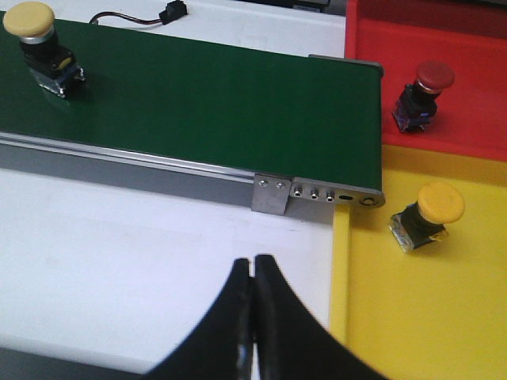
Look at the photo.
Is the yellow button seen at (440,202) closer to the image's left edge than to its right edge? Return JSON.
Answer:
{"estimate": "no"}
Would the yellow tray seen at (421,313) be on the left or right hand side of a person facing the camera head-on? Return JSON.
Answer:
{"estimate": "left"}
If a tool sits on the right side of the yellow button seen at (440,202) in the camera's view and pushes it sideways, will the yellow button seen at (440,202) move away from the gripper? Return JSON.
Answer:
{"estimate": "no"}
